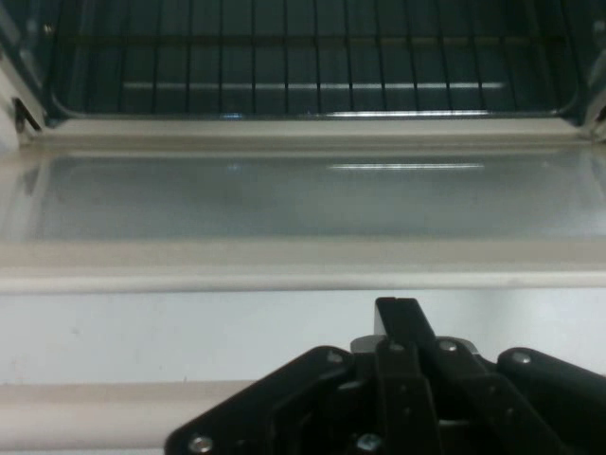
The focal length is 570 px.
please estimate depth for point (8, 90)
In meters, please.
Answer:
0.350
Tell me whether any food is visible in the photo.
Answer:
No, none is visible.
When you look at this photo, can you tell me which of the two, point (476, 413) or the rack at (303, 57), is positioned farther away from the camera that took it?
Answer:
rack at (303, 57)
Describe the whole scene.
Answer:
A black gripper points toward an open oven with a light-coloured frame. The door is folded down, showing its glass panel, and a wire rack with nothing on it is visible inside the dark interior. A white surface lies in front of the door.
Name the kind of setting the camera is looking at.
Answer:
An open oven, likely a toaster oven
